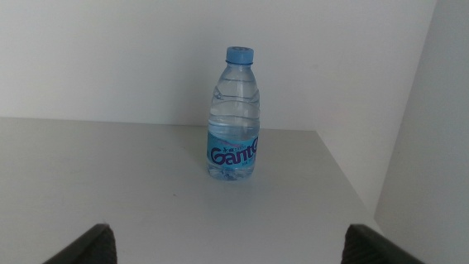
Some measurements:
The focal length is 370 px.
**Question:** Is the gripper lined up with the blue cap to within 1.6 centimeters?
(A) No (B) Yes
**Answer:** (A) No

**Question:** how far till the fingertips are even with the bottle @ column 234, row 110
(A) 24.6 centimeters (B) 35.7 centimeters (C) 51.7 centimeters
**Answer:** (B) 35.7 centimeters

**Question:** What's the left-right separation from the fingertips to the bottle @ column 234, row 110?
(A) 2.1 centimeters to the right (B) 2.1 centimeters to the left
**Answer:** (A) 2.1 centimeters to the right

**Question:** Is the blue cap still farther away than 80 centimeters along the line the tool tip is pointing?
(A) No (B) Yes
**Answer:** (A) No

